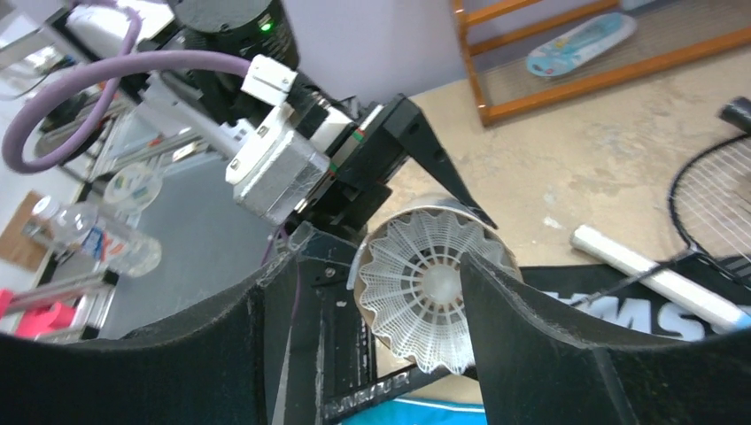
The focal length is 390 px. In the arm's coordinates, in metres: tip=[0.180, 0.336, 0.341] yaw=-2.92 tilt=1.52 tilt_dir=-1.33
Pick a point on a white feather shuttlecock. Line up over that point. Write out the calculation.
White feather shuttlecock: pixel (410, 296)
Going straight down, the gripper lands at: (391, 273)
Offset right in the image ≈ 0.004 m
Offset up in the image ≈ -0.008 m
Image right, in the arm's axes = (cos(yaw), sin(yaw)) = (cos(-2.92), sin(-2.92)) = (-0.976, -0.220)
Image up, in the arm's axes = (-sin(yaw), cos(yaw)) = (0.220, -0.976)
Move = offset right · image right + offset up · image up = 0.004 · (-0.976, -0.220) + (-0.008) · (0.220, -0.976) = (-0.006, 0.007) m
Target = tip + move = (0.180, 0.336) + (-0.006, 0.007) = (0.174, 0.343) m
Distance to move = √((-0.006)² + 0.007²) = 0.009 m
Lined up before moving (within 0.02 m)? 0.009 < 0.02, so yes
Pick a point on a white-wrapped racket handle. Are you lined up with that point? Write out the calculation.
White-wrapped racket handle: pixel (669, 283)
Going straight down, the gripper lands at: (391, 273)
Offset right in the image ≈ 0.185 m
Offset up in the image ≈ 0.090 m, after correcting for the viewing angle (in raw pixels, the point is below the landing spot)
Image right, in the arm's axes = (cos(yaw), sin(yaw)) = (cos(-2.92), sin(-2.92)) = (-0.976, -0.220)
Image up, in the arm's axes = (-sin(yaw), cos(yaw)) = (0.220, -0.976)
Move = offset right · image right + offset up · image up = 0.185 · (-0.976, -0.220) + 0.090 · (0.220, -0.976) = (-0.161, -0.129) m
Target = tip + move = (0.180, 0.336) + (-0.161, -0.129) = (0.019, 0.207) m
Distance to move = √((-0.161)² + (-0.129)²) = 0.206 m
Lined up (within 0.02 m)? 0.206 ≥ 0.02, so no
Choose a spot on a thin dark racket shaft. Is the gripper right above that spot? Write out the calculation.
Thin dark racket shaft: pixel (689, 252)
Going straight down, the gripper lands at: (391, 273)
Offset right in the image ≈ 0.213 m
Offset up in the image ≈ 0.116 m
Image right, in the arm's axes = (cos(yaw), sin(yaw)) = (cos(-2.92), sin(-2.92)) = (-0.976, -0.220)
Image up, in the arm's axes = (-sin(yaw), cos(yaw)) = (0.220, -0.976)
Move = offset right · image right + offset up · image up = 0.213 · (-0.976, -0.220) + 0.116 · (0.220, -0.976) = (-0.182, -0.160) m
Target = tip + move = (0.180, 0.336) + (-0.182, -0.160) = (-0.002, 0.176) m
Distance to move = √((-0.182)² + (-0.160)²) = 0.242 m
Lined up (within 0.02 m)? 0.242 ≥ 0.02, so no
